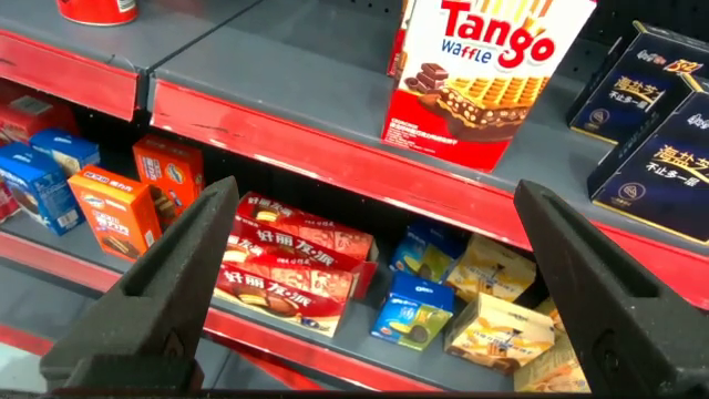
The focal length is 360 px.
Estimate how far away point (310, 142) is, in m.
0.298
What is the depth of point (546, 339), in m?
0.608
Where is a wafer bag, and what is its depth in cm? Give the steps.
Pixel: (481, 67)
Endpoints: (402, 48), (544, 87)
Span in the image = √((544 - 402)² + (87 - 48)²) = 147 px
Real span ≈ 10.3 cm
Distance from the camera = focal length × real span / span in the image = 360 × 10.3 / 147 = 25.2 cm
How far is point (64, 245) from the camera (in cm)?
60.9
